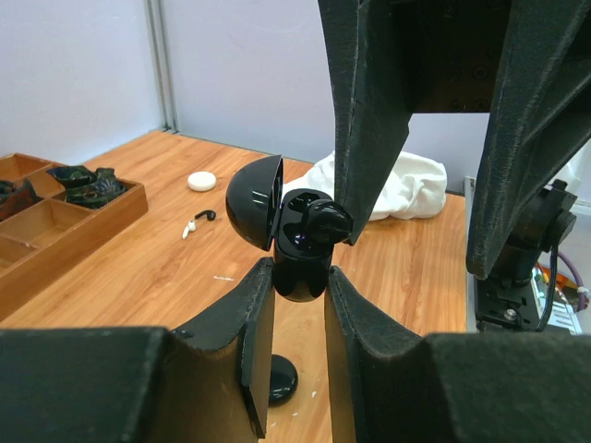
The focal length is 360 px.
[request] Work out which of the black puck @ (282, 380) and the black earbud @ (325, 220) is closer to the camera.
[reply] The black earbud
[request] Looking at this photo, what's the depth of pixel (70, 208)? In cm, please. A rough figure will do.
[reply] 49 centimeters
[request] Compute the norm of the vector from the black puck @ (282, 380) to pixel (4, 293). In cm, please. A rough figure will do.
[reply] 31 centimeters
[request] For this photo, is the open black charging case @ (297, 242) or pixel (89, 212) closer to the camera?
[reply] The open black charging case @ (297, 242)
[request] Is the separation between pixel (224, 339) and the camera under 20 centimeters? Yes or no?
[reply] Yes
